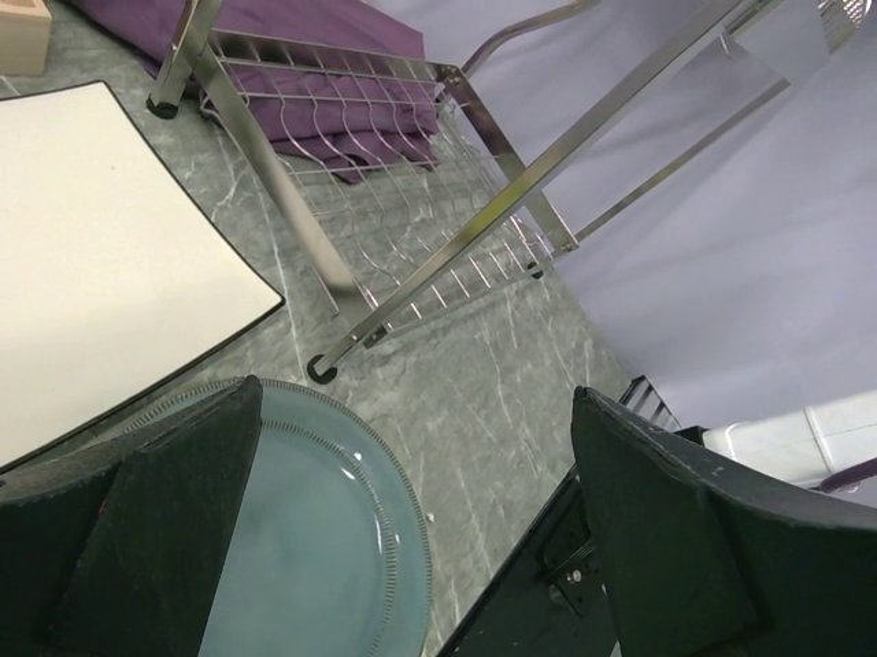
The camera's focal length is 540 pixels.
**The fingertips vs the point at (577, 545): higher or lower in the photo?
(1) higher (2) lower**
1

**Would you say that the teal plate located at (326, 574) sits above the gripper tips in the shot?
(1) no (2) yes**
1

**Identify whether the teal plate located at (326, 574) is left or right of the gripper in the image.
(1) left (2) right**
1

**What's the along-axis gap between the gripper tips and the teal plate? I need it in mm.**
15 mm

